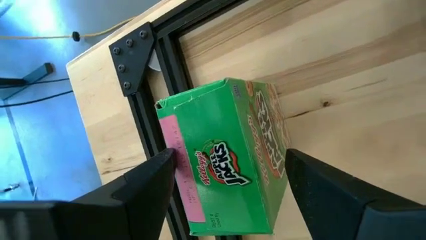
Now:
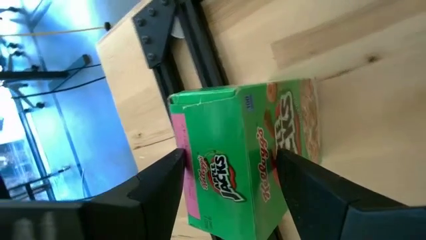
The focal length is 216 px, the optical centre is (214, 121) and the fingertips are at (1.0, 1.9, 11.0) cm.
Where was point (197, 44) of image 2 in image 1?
[173, 77]
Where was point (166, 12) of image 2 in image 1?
[144, 45]
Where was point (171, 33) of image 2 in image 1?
[148, 64]
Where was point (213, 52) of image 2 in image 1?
[188, 85]
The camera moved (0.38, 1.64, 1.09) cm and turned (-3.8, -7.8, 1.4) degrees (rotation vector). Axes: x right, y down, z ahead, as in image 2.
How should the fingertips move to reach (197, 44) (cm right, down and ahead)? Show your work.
Same point in image 1: (173, 77)
Lens distortion: small
Without the rotation = (173, 77) rotated by (3.8, 7.8, -1.4) degrees = (201, 63)
Shift in y = 63 − 44 = 19 px
Pixels from centre = 63 − 121 = -58 px
Depth = (focal length × move down − pixels from centre × move ahead) ÷ shift = (216 × 1.64 − (-58) × 1.09) ÷ 19 = (354.24 − (-63.22)) ÷ 19 = 417.46 ÷ 19 = 22.0 cm
Right of the camera = (x − centre x) × depth ÷ focal length = (197 − 214) × 22.0 ÷ 216 = -1.7 cm
Down from the camera = (y − centre y) × depth ÷ focal length = (44 − 121) × 22.0 ÷ 216 = -7.8 cm
From the fingertips = (right, down, depth) − fingertips = (-1.7, -7.8, 22.0) − (1.0, 1.9, 11.0) = (-2.7, -9.7, 11.0) cm
Between the fingers? no
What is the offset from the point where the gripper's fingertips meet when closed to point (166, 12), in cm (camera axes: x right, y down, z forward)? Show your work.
Same point in image 1: (144, 45)
Lens distortion: small
Without the rotation = (144, 45) rotated by (3.8, 7.8, -1.4) degrees = (172, 33)
Shift in y = 33 − 12 = 21 px
Pixels from centre = 33 − 121 = -88 px
Depth = (focal length × move down − pixels from centre × move ahead) ÷ shift = (216 × 1.64 − (-88) × 1.09) ÷ 21 = (354.24 − (-95.92)) ÷ 21 = 450.16 ÷ 21 = 21.4 cm
Right of the camera = (x − centre x) × depth ÷ focal length = (166 − 214) × 21.4 ÷ 216 = -4.8 cm
Down from the camera = (y − centre y) × depth ÷ focal length = (12 − 121) × 21.4 ÷ 216 = -10.8 cm
From the fingertips = (right, down, depth) − fingertips = (-4.8, -10.8, 21.4) − (1.0, 1.9, 11.0) = (-5.8, -12.7, 10.4) cm
Between the fingers? no
